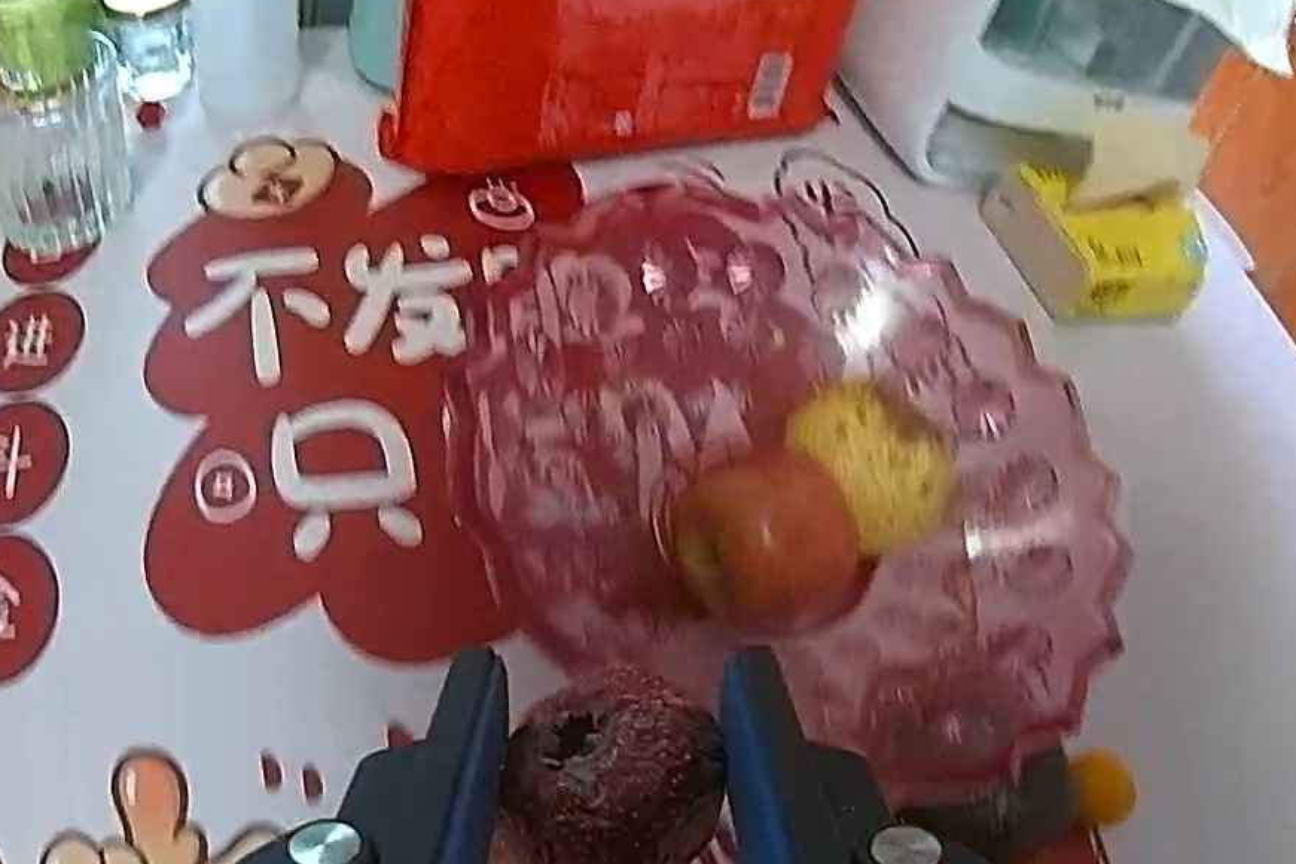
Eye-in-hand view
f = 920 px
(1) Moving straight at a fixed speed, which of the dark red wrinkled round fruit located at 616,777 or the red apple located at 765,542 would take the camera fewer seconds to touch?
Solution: The dark red wrinkled round fruit
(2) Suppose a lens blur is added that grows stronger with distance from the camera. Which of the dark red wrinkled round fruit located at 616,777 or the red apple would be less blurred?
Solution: The dark red wrinkled round fruit
